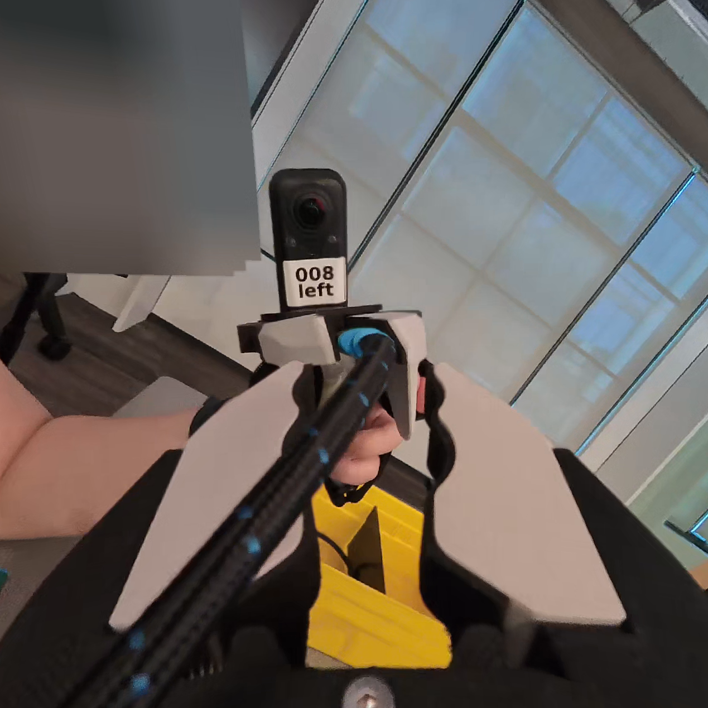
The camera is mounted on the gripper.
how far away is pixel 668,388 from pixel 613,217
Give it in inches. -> Estimated: 52.5 in.
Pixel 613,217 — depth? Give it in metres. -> Maybe 3.030 m.
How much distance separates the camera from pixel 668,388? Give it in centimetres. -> Approximately 324.1 cm.
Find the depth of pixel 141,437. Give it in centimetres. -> About 36.4 cm from the camera.
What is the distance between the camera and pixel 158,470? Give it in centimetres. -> 8.9 cm.
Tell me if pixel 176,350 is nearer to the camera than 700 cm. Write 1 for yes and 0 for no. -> 1
